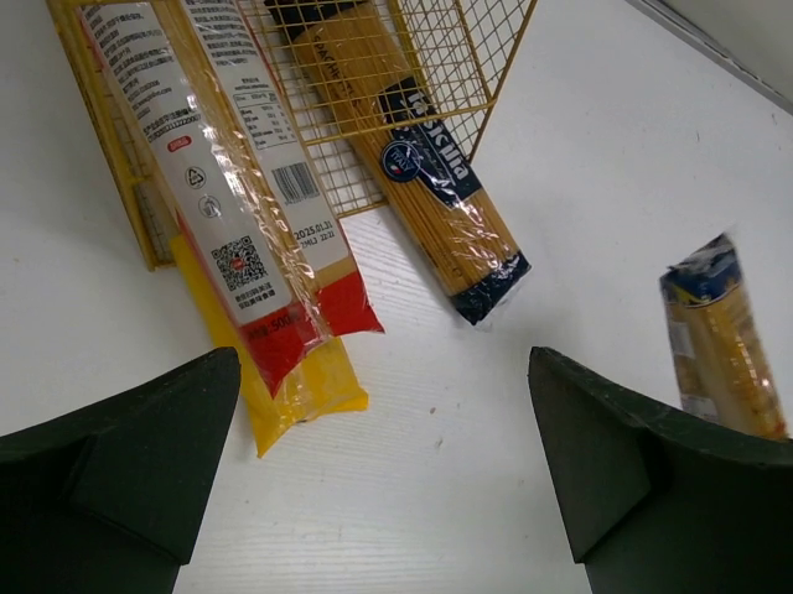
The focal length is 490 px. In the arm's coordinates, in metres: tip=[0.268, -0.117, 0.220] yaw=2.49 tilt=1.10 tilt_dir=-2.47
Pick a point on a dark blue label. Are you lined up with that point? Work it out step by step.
Dark blue label: pixel (428, 185)
Spot straight below the gripper: (289, 366)
Gap right in the picture ~ 0.112 m
Gap up in the picture ~ 0.140 m
Picture right, in the arm's axes = (cos(yaw), sin(yaw)) = (cos(2.49), sin(2.49)) = (-0.795, 0.606)
Picture up, in the arm's axes = (-sin(yaw), cos(yaw)) = (-0.606, -0.795)
Move = gap right * picture right + gap up * picture up = 0.112 * (-0.795, 0.606) + 0.140 * (-0.606, -0.795) = (-0.174, -0.043) m
New position = tip + move = (0.268, -0.117) + (-0.174, -0.043) = (0.094, -0.160) m
Distance to move = sqrt((-0.174)**2 + (-0.043)**2) = 0.179 m
Lined up (within 0.02 m)? 0.179 >= 0.02, so no
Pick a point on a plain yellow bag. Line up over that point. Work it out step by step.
Plain yellow bag: pixel (309, 387)
Spot straight below the gripper: (289, 366)
Gap right in the picture ~ 0.024 m
Gap up in the picture ~ -0.012 m
Picture right, in the arm's axes = (cos(yaw), sin(yaw)) = (cos(2.49), sin(2.49)) = (-0.795, 0.606)
Picture up, in the arm's axes = (-sin(yaw), cos(yaw)) = (-0.606, -0.795)
Move = gap right * picture right + gap up * picture up = 0.024 * (-0.795, 0.606) + (-0.012) * (-0.606, -0.795) = (-0.012, 0.024) m
New position = tip + move = (0.268, -0.117) + (-0.012, 0.024) = (0.256, -0.093) m
Distance to move = sqrt((-0.012)**2 + 0.024**2) = 0.027 m
Lined up already (within 0.02 m)? 0.027 >= 0.02, so no
